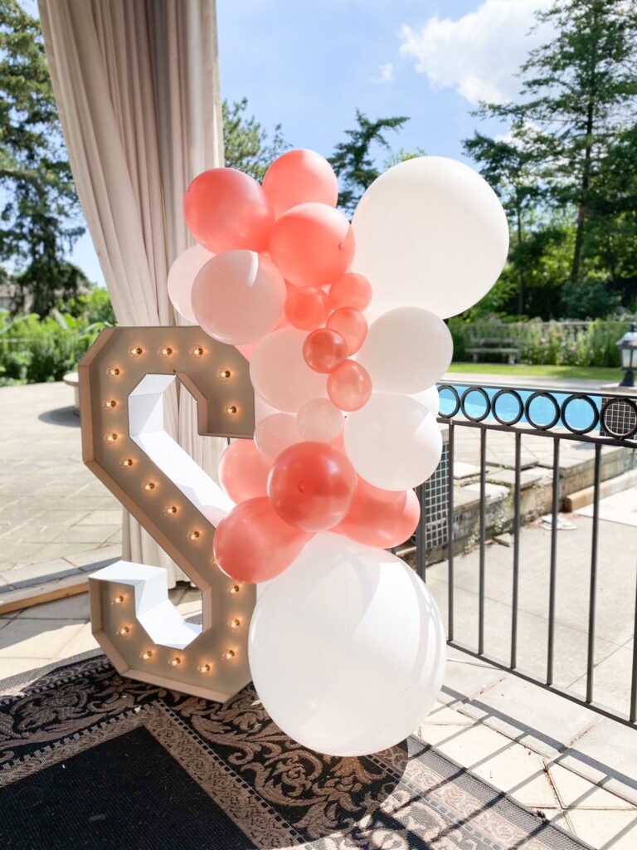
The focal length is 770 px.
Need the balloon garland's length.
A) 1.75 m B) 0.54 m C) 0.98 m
A
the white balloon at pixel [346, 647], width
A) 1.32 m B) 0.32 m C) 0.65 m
C
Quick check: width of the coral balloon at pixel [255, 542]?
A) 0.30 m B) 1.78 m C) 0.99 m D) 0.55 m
A
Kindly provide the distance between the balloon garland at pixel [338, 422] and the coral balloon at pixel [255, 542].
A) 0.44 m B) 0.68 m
A
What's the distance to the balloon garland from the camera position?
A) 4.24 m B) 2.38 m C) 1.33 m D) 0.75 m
B
